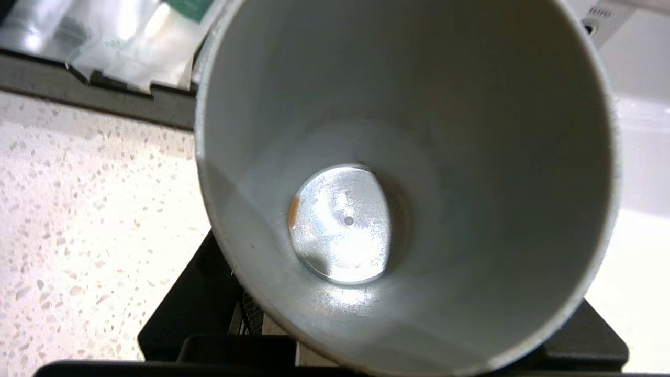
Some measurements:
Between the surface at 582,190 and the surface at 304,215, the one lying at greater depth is the surface at 304,215.
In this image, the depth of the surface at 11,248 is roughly 7.7 in.
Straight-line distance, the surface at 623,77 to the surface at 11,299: 23.1 in.
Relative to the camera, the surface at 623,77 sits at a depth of 15.6 in.
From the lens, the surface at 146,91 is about 7.8 in away.
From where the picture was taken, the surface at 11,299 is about 7.3 in away.
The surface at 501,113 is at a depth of 3.7 in.
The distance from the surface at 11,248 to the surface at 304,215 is 7.2 in.
